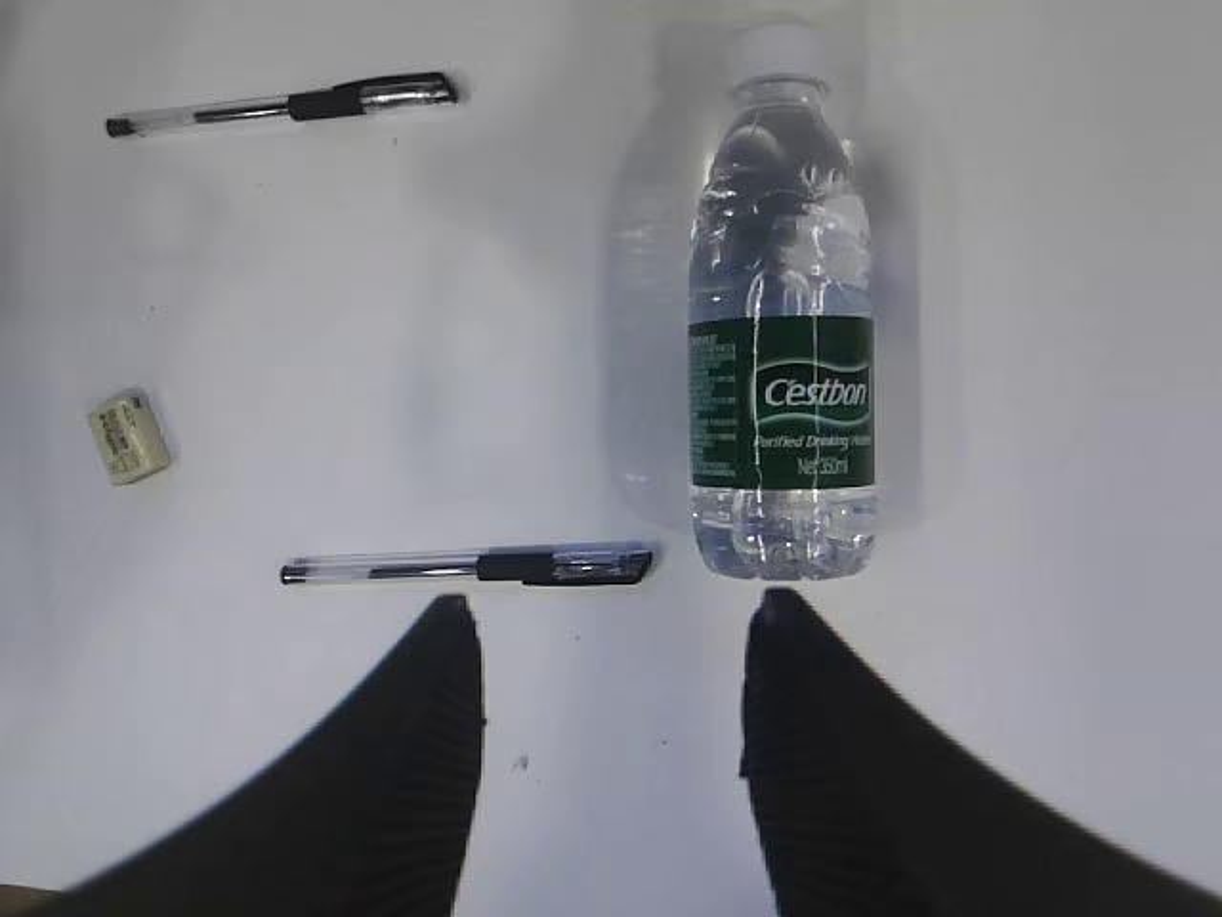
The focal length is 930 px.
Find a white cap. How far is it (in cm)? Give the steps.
Position in the image: (783, 48)
Endpoints: (732, 56), (818, 49)
Apparent size = sqrt((818 - 732)**2 + (56 - 49)**2) = 86 px
True size ~ 2.7 cm
Depth = focal length * true size / apparent size = 930 * 2.7 / 86 = 29.2 cm
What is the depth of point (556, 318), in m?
0.359
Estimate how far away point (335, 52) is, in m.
0.373
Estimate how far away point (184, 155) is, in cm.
38.8
